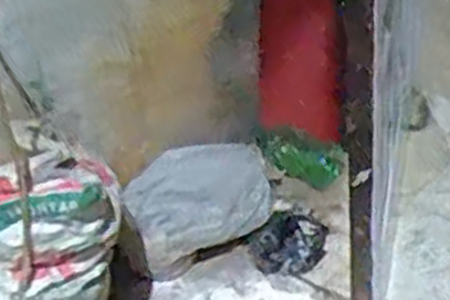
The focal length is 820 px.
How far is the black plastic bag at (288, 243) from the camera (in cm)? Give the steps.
Edge pixels: (248, 242), (325, 242)
True size ≈ 14.7 cm
Apparent size = 325 − 248 = 77 px
Depth = focal length × true size ÷ apparent size = 820 × 14.7 ÷ 77 = 156.5 cm
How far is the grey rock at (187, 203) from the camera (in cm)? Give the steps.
Edge pixels: (139, 233), (263, 159)
True size ≈ 27.1 cm
Apparent size = √((263 − 139)² + (233 − 159)²) = 144 px
Depth = focal length × true size ÷ apparent size = 820 × 27.1 ÷ 144 = 154.3 cm
